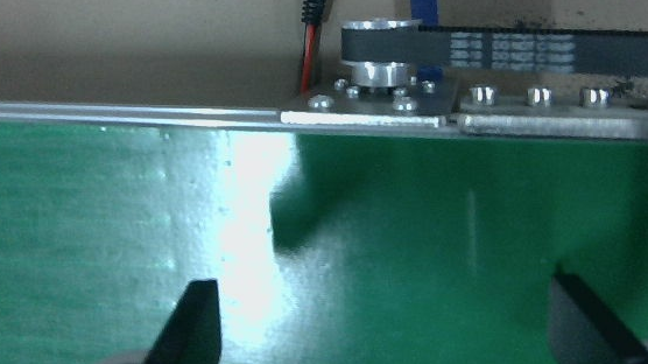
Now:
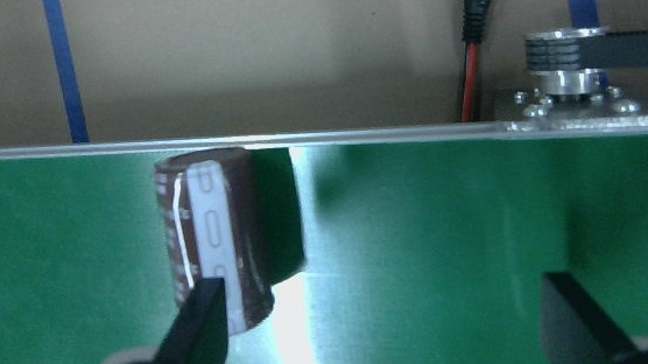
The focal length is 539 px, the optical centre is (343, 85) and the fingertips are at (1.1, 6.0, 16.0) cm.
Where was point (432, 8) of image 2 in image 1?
out of view
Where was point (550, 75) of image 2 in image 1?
[358, 66]
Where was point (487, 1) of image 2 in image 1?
out of view
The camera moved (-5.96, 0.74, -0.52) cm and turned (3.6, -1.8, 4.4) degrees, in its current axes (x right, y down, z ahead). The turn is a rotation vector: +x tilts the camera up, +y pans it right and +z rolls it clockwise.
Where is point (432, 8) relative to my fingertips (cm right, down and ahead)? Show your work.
Match in image 1: out of view, so can't triangulate
Depth by eye: about 22.7 cm
Right of the camera = (x - centre x) * depth / focal length = (432 - 343) * 22.7 / 539 = 3.7 cm
Down from the camera = (y - centre y) * depth / focal length = (8 - 85) * 22.7 / 539 = -3.2 cm
Offset = (right, down, depth) - fingertips = (3.7, -3.2, 22.7) - (1.1, 6.0, 16.0) = (2.6, -9.2, 6.7) cm
Between the fingers? no
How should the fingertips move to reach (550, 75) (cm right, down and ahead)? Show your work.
Match in image 1: (358, 66)
Lens distortion: small
Without the rotation = (358, 66) rotated by (-3.6, 1.8, -4.4) degrees = (375, 98)
Disparity in x = 375 - 550 = -175 px
Pixels from centre = 375 - 343 = 32 px
Depth = (focal length * move right - pixels from centre * move ahead) / disparity = (539 * (-5.96) - 32 * (-0.52)) / (-175) = (-3212.44 - (-16.64)) / (-175) = -3195.8 / (-175) = 18.3 cm
Right of the camera = (x - centre x) * depth / focal length = (550 - 343) * 18.3 / 539 = 7.0 cm
Down from the camera = (y - centre y) * depth / focal length = (75 - 85) * 18.3 / 539 = -0.3 cm
Offset = (right, down, depth) - fingertips = (7.0, -0.3, 18.3) - (1.1, 6.0, 16.0) = (5.9, -6.3, 2.3) cm
Between the fingers? no
